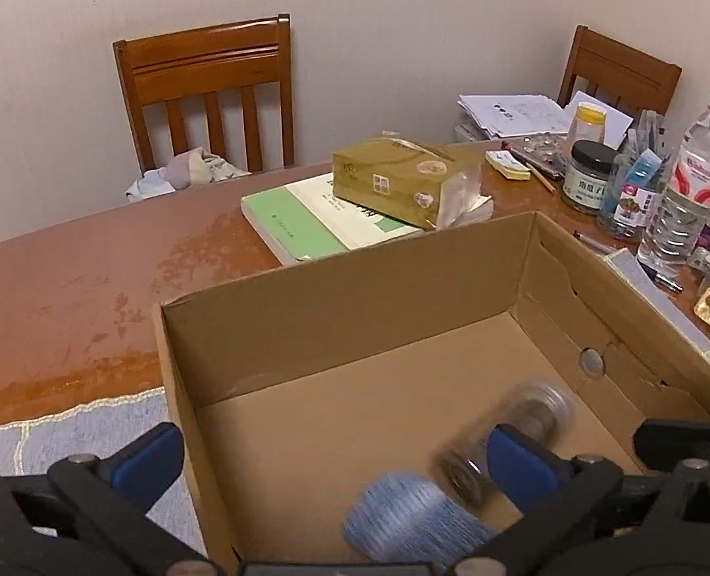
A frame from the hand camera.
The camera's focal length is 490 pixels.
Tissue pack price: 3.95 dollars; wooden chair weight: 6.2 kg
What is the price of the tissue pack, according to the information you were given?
3.95 dollars
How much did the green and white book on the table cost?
I can't tell the book's price from the photo.
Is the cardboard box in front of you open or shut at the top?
Open
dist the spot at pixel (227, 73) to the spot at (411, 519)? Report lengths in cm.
~98.6cm
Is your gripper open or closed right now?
Open
